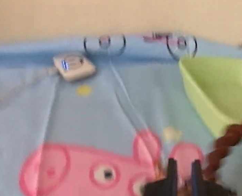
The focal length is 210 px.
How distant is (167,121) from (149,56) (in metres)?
0.171

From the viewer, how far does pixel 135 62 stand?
1.368ft

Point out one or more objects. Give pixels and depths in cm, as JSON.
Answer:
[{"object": "white charger", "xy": [74, 66], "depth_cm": 38.1}, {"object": "blue Peppa Pig blanket", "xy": [49, 127], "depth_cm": 27.7}]

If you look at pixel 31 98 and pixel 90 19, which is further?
pixel 90 19

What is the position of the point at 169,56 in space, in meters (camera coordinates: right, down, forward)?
(0.095, -0.086, 0.418)

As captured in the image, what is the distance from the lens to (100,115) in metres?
0.297

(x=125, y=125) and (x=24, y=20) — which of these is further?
(x=24, y=20)

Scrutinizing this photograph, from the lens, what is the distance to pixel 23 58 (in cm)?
40.1

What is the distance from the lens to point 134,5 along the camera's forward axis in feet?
1.298

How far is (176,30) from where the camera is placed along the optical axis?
43.0 cm

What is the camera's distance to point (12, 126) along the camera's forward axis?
276mm

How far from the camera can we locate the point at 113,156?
24.2cm

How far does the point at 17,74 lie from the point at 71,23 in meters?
0.143

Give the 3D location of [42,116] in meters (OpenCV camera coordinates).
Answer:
(-0.115, 0.024, 0.293)

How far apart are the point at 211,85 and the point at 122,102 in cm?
16.8

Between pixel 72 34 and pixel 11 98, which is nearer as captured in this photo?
pixel 11 98

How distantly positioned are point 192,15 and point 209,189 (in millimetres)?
415

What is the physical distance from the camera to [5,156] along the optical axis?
0.774ft
